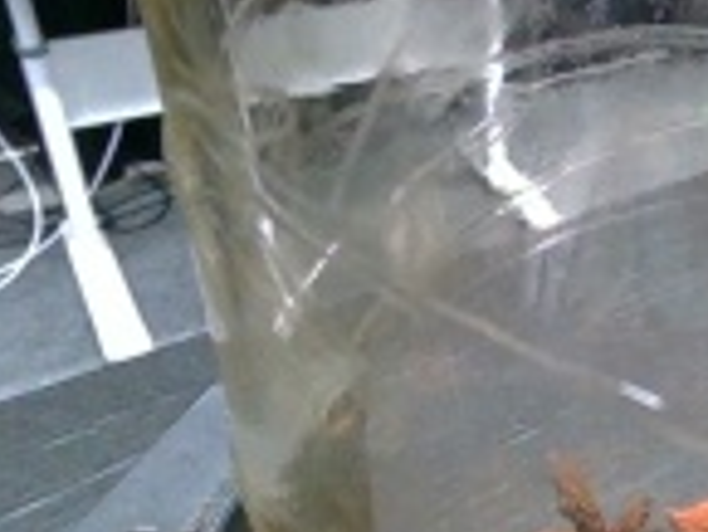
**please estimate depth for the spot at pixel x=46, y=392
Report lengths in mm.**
Depth: 237 mm.

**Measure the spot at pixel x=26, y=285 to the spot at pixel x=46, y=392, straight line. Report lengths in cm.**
Roughly 181.6 cm.

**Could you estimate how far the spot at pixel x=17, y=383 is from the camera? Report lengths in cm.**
Roughly 173.8 cm from the viewpoint.

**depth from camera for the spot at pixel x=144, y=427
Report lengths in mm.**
About 223 mm from the camera.

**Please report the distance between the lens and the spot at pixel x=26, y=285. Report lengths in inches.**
The camera is 78.3 in from the spot at pixel x=26, y=285.

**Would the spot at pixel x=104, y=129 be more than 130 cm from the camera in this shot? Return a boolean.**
true

